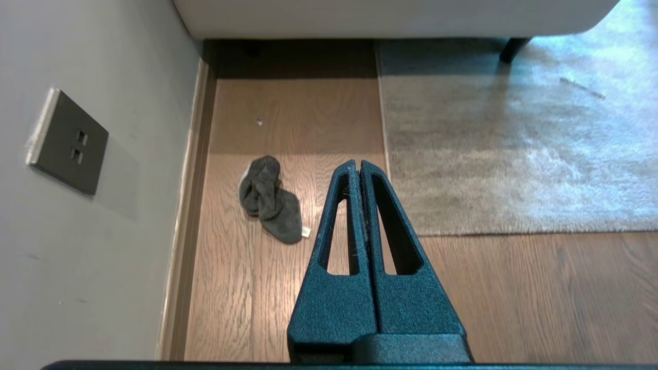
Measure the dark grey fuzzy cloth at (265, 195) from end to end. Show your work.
True span: about 17.6 cm
Edge pixels: (250, 165), (291, 243)
Apparent span = sqrt((291 - 250)^2 + (243 - 165)^2) = 88 px
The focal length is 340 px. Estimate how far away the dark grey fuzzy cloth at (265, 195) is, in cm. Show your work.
Depth = focal length * true span / apparent span = 340 * 17.6 / 88 = 68.0 cm
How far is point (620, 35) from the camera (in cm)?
90.1
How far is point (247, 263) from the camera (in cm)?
67.0
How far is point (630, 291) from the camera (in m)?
0.663
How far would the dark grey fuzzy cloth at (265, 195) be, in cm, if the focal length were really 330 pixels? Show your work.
Depth = focal length * true span / apparent span = 330 * 17.6 / 88 = 66.0 cm
